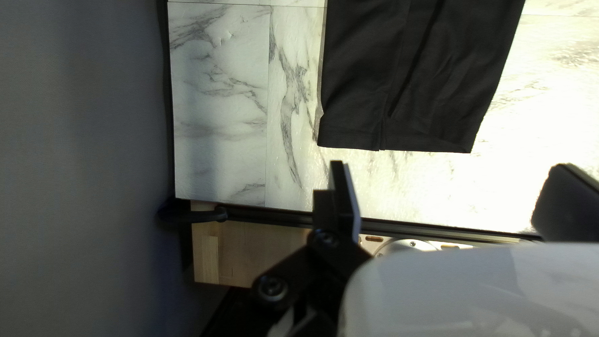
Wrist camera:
[request] I wonder if the point at (303, 287) is further away from the camera than the point at (200, 106).
[reply] No.
[request] Could you estimate how far the point at (570, 174) is from the camera? [cm] Tell me briefly.
[reply] Close to 12.9 centimetres.
[request] Can you tell how far the point at (84, 38) is from the camera? [cm] Tell me briefly.
[reply] Approximately 38.3 centimetres.
[request] Judge whether the point at (532, 147) lies more than 70 centimetres away from the camera.
[reply] No.
[request] I want the one farther from the camera, the point at (63, 42) or the point at (186, 283). Tell me briefly.
[reply] The point at (186, 283) is more distant.
[request] Tell me the distance between the point at (570, 174) and the point at (532, 147). [cm] Tell me briefly.
[reply] About 42.3 centimetres.
